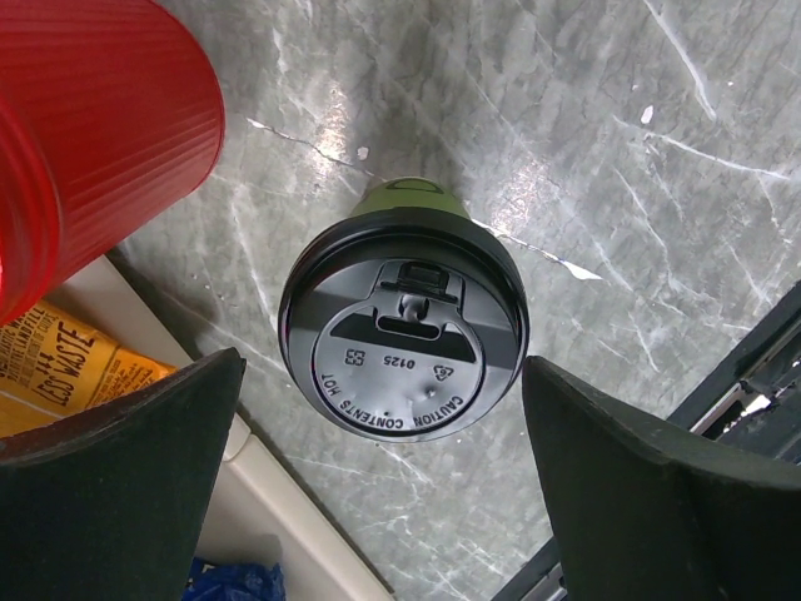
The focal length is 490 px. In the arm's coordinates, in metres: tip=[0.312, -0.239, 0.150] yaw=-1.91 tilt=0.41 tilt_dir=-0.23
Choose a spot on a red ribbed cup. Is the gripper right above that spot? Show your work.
Red ribbed cup: pixel (113, 115)
Spot straight below the gripper: (383, 338)
Error right in the image ≈ -0.094 m
Error up in the image ≈ 0.065 m
Image right, in the arm's axes = (cos(yaw), sin(yaw)) = (cos(-1.91), sin(-1.91)) = (-0.333, -0.943)
Image up, in the arm's axes = (-sin(yaw), cos(yaw)) = (0.943, -0.333)
Move = error right × image right + error up × image up = -0.094 × (-0.333, -0.943) + 0.065 × (0.943, -0.333) = (0.093, 0.067) m
Goal = tip + move = (0.312, -0.239) + (0.093, 0.067) = (0.405, -0.172) m
Length of the move = √(0.093² + 0.067²) = 0.115 m
Lined up (within 0.02 m)? 0.115 ≥ 0.02, so no
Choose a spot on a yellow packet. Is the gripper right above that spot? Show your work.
Yellow packet: pixel (63, 368)
Spot straight below the gripper: (383, 338)
Error right in the image ≈ -0.175 m
Error up in the image ≈ -0.064 m
Image right, in the arm's axes = (cos(yaw), sin(yaw)) = (cos(-1.91), sin(-1.91)) = (-0.333, -0.943)
Image up, in the arm's axes = (-sin(yaw), cos(yaw)) = (0.943, -0.333)
Move = error right × image right + error up × image up = -0.175 × (-0.333, -0.943) + (-0.064) × (0.943, -0.333) = (-0.002, 0.186) m
Goal = tip + move = (0.312, -0.239) + (-0.002, 0.186) = (0.310, -0.053) m
Length of the move = √((-0.002)² + 0.186²) = 0.186 m
Lined up (within 0.02 m)? 0.186 ≥ 0.02, so no
